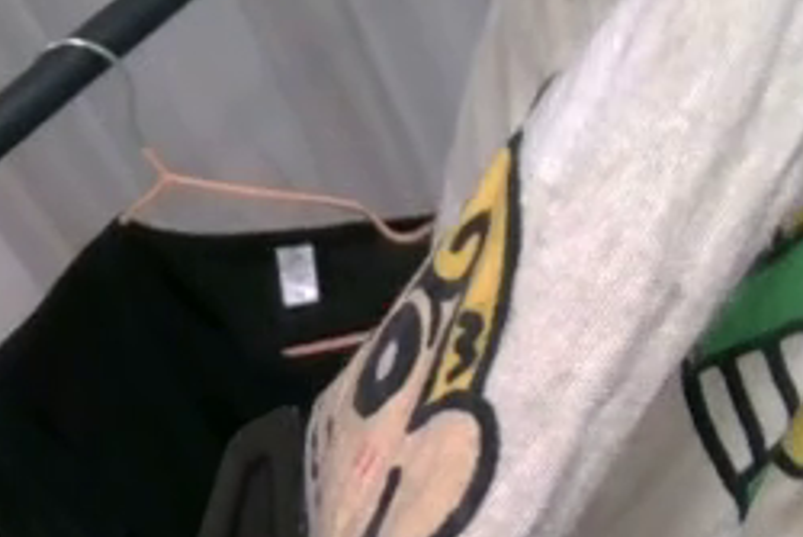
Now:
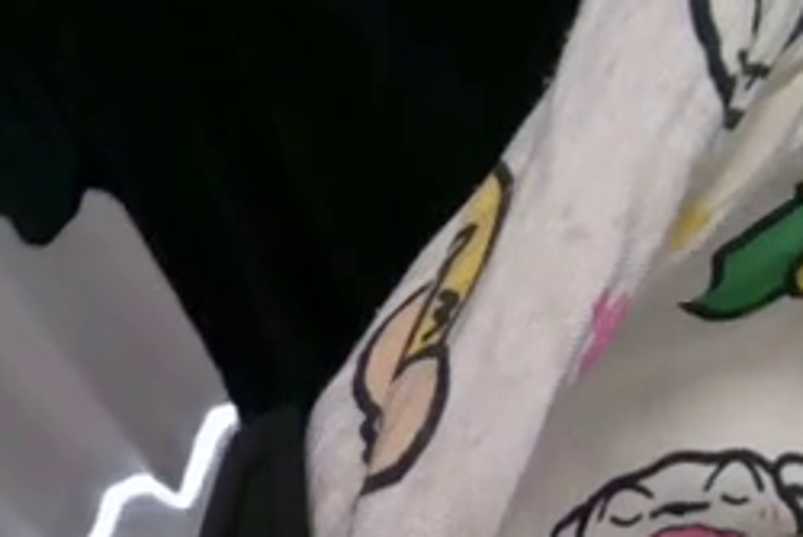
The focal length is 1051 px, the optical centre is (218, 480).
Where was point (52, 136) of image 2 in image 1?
[103, 522]
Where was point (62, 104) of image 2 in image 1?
[111, 495]
